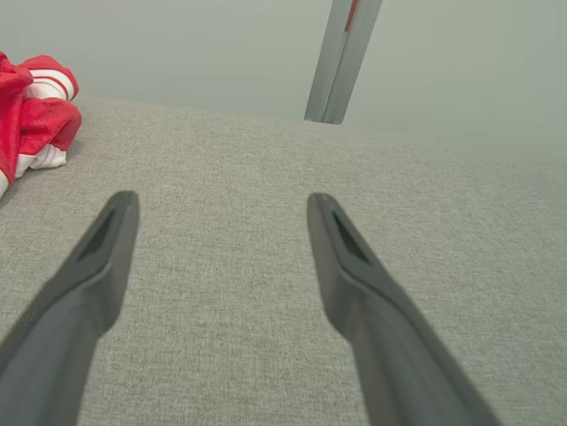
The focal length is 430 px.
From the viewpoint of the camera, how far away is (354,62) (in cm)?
76.0

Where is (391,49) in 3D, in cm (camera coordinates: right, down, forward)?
(18.5, -28.3, 75.3)

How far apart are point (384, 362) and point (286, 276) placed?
0.20m

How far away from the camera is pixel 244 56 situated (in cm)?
72.4

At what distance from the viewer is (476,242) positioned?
0.34 meters

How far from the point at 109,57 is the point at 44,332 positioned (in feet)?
2.44

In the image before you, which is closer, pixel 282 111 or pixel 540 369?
pixel 540 369

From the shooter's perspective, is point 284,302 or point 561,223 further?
point 561,223

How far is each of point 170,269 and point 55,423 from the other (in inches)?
7.59

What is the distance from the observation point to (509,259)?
0.33 metres

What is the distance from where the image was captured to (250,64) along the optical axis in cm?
73.5

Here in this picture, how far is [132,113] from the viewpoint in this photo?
1.358 feet

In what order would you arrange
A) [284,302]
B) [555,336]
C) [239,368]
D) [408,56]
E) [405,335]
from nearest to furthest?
[405,335] < [239,368] < [284,302] < [555,336] < [408,56]

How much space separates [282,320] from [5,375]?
194 millimetres

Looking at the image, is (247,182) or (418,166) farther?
(418,166)

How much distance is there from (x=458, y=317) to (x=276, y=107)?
58.4 centimetres

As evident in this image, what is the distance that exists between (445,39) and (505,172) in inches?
15.34

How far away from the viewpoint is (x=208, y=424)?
0.632 feet

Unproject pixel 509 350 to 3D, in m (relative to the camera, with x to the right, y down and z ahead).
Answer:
(0.125, 0.077, 0.266)

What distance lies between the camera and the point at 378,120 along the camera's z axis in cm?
83.1

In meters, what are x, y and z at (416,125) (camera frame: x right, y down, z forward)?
(0.247, -0.168, 0.843)

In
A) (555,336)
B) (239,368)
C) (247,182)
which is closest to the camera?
(239,368)

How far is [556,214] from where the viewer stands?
402mm
